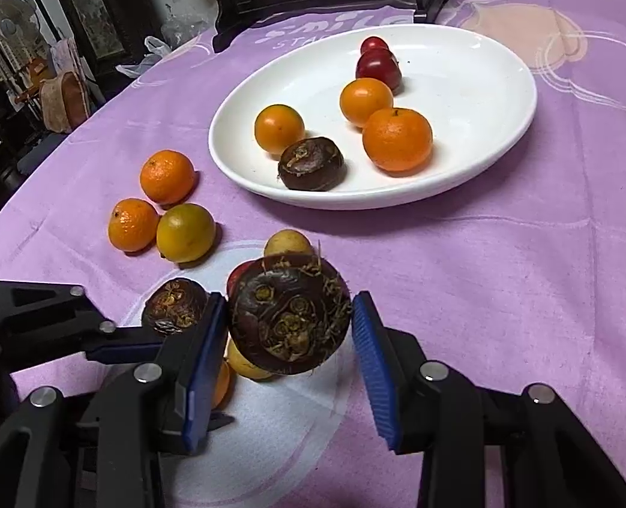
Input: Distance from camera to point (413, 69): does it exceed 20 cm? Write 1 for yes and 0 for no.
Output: 1
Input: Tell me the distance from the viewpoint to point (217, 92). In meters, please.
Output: 0.399 m.
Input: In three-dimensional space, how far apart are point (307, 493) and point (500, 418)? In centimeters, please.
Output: 10.1 cm.
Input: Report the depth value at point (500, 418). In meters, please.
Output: 0.071 m.
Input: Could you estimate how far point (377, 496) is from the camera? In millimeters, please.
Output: 126 mm.
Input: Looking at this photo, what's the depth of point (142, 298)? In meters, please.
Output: 0.233 m.
